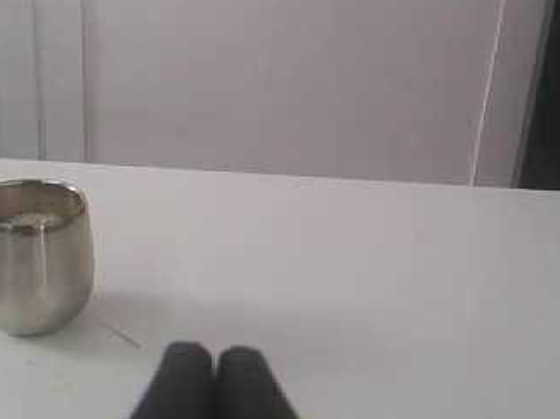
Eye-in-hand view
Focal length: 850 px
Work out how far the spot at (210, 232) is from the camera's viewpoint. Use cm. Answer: ~67 cm
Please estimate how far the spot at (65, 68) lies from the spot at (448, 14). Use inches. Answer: ~18 in
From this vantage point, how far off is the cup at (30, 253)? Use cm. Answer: ~48 cm
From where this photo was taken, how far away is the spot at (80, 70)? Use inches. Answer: ~41 in
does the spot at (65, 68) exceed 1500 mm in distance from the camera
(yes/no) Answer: no
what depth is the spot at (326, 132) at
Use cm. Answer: ~106 cm
